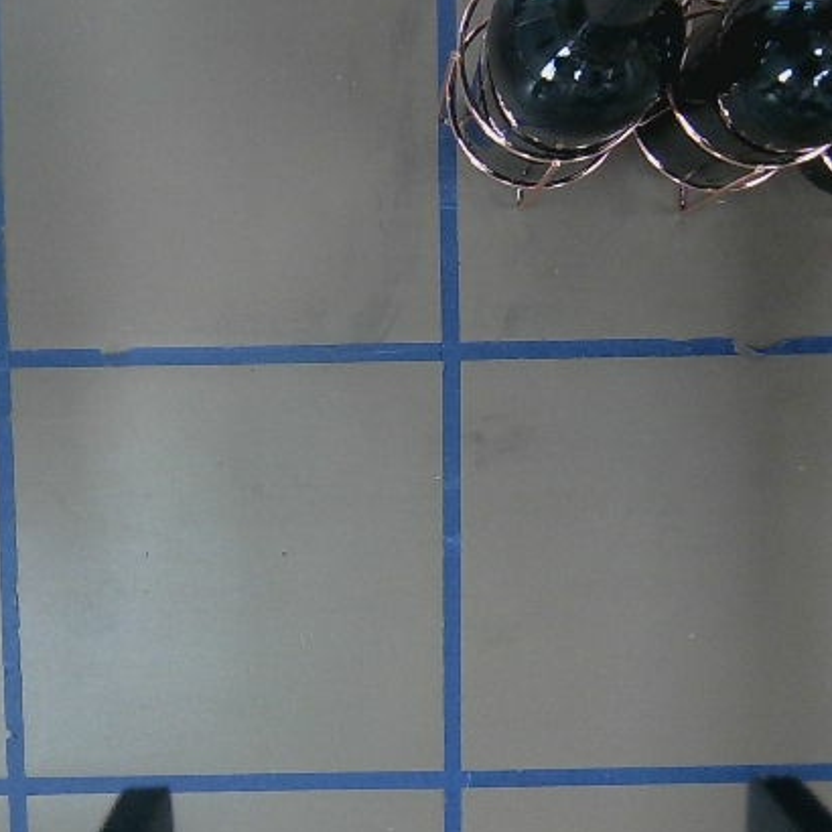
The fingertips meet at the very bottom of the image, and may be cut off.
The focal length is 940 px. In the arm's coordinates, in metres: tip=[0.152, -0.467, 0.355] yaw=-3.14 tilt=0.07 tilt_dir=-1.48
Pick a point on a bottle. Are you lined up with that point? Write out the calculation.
Bottle: at (792, 74)
Where the gripper would land: (413, 546)
Offset right in the picture ≈ 0.135 m
Offset up in the picture ≈ 0.190 m
Picture right, in the arm's axes = (cos(yaw), sin(yaw)) = (cos(-3.14), sin(-3.14)) = (-1.000, -0.002)
Picture up, in the arm's axes = (-sin(yaw), cos(yaw)) = (0.002, -1.000)
Move = offset right × picture right + offset up × picture up = 0.135 × (-1.000, -0.002) + 0.190 × (0.002, -1.000) = (-0.135, -0.190) m
Goal = tip + move = (0.152, -0.467) + (-0.135, -0.190) = (0.017, -0.657) m
Distance to move = √((-0.135)² + (-0.190)²) = 0.233 m
Lined up (within 0.02 m)? 0.233 ≥ 0.02, so no
